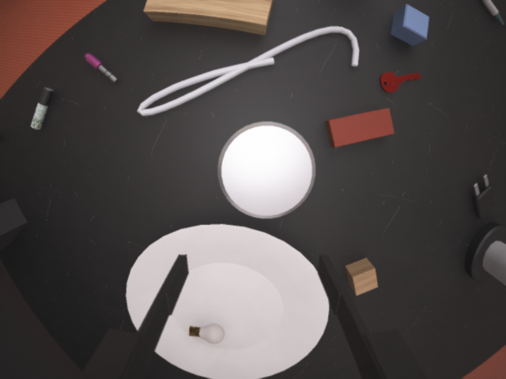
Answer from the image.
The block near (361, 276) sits 9.9 inches from the camera.
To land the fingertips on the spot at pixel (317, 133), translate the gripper 2.5 inches to the right, 2.8 inches up and 4.7 inches forward.
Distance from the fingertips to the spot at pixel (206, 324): 7.8 inches.
